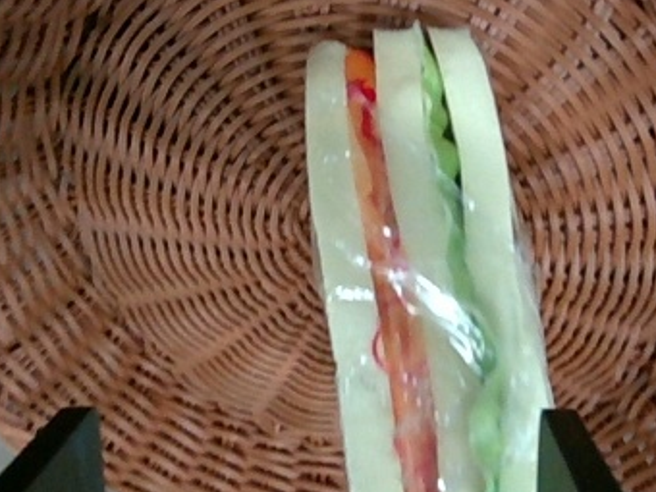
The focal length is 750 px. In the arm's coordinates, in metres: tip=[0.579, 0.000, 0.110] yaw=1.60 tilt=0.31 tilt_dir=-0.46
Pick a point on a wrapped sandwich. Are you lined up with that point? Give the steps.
Wrapped sandwich: pixel (415, 325)
Where the gripper would land: (337, 378)
Error right in the image ≈ 0.017 m
Error up in the image ≈ 0.010 m
Image right, in the arm's axes = (cos(yaw), sin(yaw)) = (cos(1.60), sin(1.60)) = (-0.029, 1.000)
Image up, in the arm's axes = (-sin(yaw), cos(yaw)) = (-1.000, -0.029)
Move = error right × image right + error up × image up = 0.017 × (-0.029, 1.000) + 0.010 × (-1.000, -0.029) = (-0.010, 0.017) m
Target = tip + move = (0.579, 0.000) + (-0.010, 0.017) = (0.569, 0.017) m
Distance to move = √((-0.010)² + 0.017²) = 0.01972 m
Lined up (within 0.02 m)? 0.01972 < 0.02, so yes
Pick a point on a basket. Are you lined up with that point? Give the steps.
Basket: pixel (107, 93)
Where the gripper would land: (337, 378)
Error right in the image ≈ -0.091 m
Error up in the image ≈ 0.040 m
Image right, in the arm's axes = (cos(yaw), sin(yaw)) = (cos(1.60), sin(1.60)) = (-0.029, 1.000)
Image up, in the arm's axes = (-sin(yaw), cos(yaw)) = (-1.000, -0.029)
Move = error right × image right + error up × image up = -0.091 × (-0.029, 1.000) + 0.040 × (-1.000, -0.029) = (-0.037, -0.092) m
Target = tip + move = (0.579, 0.000) + (-0.037, -0.092) = (0.542, -0.092) m
Distance to move = √((-0.037)² + (-0.092)²) = 0.099 m
Lined up (within 0.02 m)? 0.099 ≥ 0.02, so no
